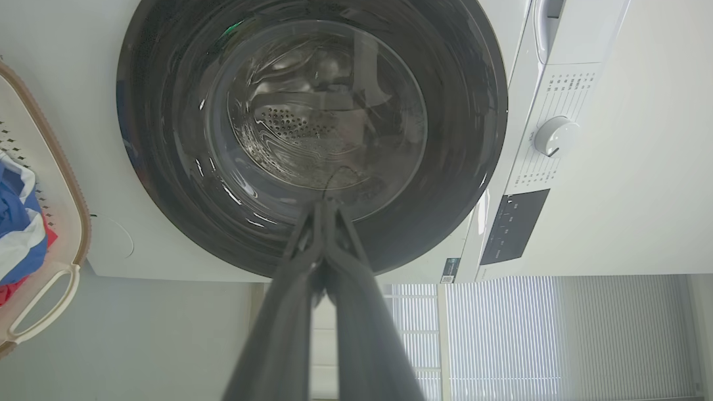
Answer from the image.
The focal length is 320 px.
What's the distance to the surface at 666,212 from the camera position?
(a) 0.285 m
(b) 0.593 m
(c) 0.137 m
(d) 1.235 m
(b) 0.593 m
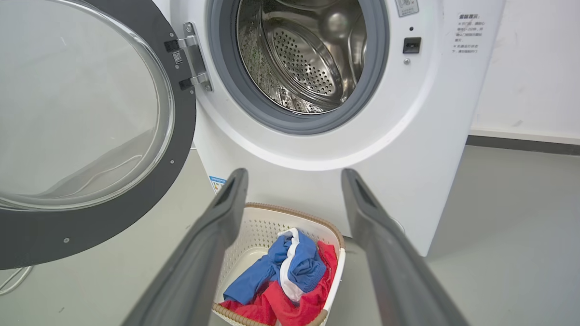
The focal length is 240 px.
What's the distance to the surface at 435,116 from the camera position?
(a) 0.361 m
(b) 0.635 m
(a) 0.361 m
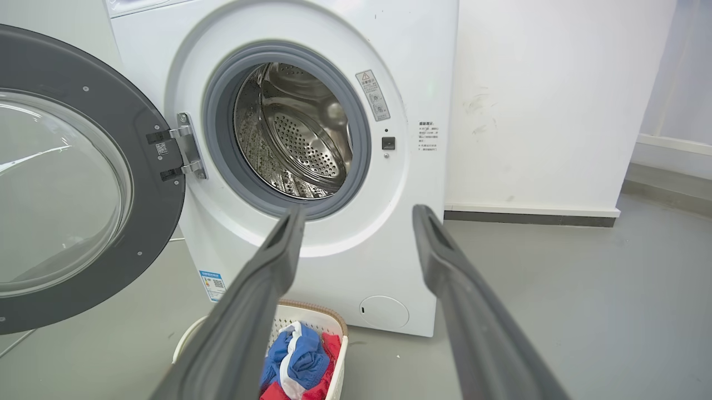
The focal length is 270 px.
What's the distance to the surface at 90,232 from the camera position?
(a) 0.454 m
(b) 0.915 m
(a) 0.454 m
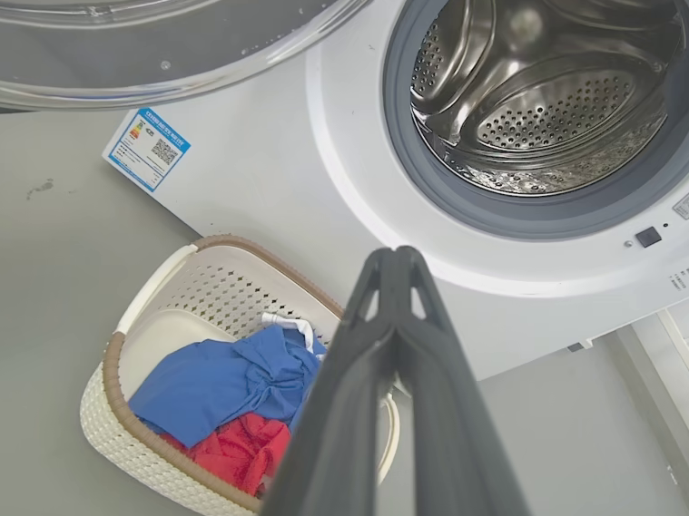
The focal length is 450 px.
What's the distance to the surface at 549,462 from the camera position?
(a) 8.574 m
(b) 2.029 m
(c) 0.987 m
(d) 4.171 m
(c) 0.987 m
